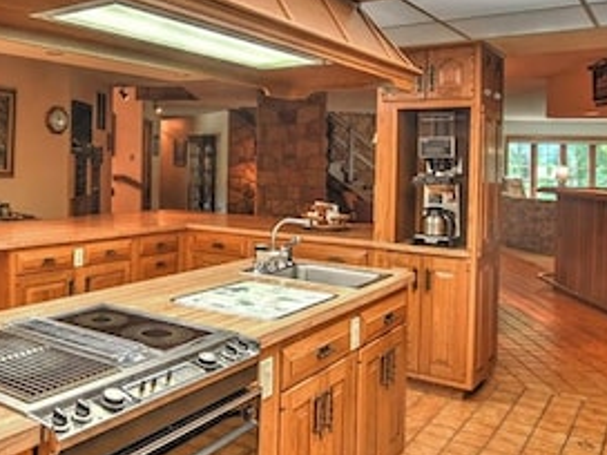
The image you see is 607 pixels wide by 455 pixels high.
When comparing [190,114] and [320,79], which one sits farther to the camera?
[190,114]

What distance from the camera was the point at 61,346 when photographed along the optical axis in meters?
1.76

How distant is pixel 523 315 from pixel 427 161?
106 inches

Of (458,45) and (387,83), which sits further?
(458,45)

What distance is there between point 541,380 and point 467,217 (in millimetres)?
1207

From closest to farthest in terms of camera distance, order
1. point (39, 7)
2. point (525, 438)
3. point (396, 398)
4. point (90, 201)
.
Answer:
point (39, 7), point (396, 398), point (525, 438), point (90, 201)

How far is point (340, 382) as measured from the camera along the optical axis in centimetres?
252

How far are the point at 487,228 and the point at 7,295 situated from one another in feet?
9.66

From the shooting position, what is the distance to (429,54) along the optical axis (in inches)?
172

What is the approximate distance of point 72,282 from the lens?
4041 mm

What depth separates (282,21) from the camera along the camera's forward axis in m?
2.17

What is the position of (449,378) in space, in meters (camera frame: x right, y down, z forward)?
(0.81, 0.87, 4.37)

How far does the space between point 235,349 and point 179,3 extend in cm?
97

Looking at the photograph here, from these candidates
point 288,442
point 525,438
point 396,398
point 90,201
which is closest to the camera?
point 288,442

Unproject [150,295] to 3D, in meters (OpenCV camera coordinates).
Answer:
(-0.58, 0.26, 2.48)

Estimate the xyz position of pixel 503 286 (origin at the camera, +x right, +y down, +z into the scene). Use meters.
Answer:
(2.09, 0.60, 8.10)

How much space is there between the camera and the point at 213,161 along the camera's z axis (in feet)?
39.8

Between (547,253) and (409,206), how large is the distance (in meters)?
7.12

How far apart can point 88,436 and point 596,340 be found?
5.35 metres

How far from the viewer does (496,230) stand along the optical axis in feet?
15.5

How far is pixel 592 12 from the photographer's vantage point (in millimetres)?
3808

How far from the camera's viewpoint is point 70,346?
1.76m

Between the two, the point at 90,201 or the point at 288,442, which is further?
the point at 90,201
